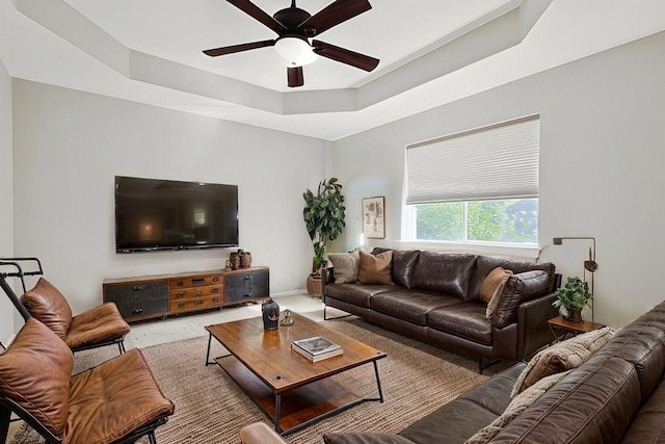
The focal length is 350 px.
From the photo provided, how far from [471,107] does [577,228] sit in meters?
1.81

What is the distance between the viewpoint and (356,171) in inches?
236

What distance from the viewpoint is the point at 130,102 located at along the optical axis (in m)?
4.54

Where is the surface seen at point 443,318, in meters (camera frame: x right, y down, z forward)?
(0.99, 0.87, 3.14)

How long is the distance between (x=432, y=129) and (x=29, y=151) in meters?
4.79

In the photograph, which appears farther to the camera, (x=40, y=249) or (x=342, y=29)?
(x=40, y=249)

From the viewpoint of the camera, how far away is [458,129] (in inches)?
172

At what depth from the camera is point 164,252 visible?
4.81m

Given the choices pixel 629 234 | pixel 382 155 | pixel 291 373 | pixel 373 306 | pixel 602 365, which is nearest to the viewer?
pixel 602 365

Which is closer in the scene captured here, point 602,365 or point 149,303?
point 602,365

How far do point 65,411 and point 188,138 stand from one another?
4075 millimetres

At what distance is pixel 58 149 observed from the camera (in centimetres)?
407

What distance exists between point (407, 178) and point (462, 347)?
2731mm

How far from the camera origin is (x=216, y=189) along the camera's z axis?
5.16 m

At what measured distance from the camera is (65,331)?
2.80 metres

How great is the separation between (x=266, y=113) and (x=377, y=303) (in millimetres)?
3029

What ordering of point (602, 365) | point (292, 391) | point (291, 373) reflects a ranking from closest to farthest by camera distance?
point (602, 365)
point (291, 373)
point (292, 391)

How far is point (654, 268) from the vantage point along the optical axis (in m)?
2.88

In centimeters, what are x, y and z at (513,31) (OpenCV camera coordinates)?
(156, -164, 301)

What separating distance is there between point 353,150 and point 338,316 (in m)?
2.88

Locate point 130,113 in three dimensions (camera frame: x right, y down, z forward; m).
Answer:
(-2.62, -1.40, 4.53)

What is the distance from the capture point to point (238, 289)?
16.6ft

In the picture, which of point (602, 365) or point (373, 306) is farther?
point (373, 306)
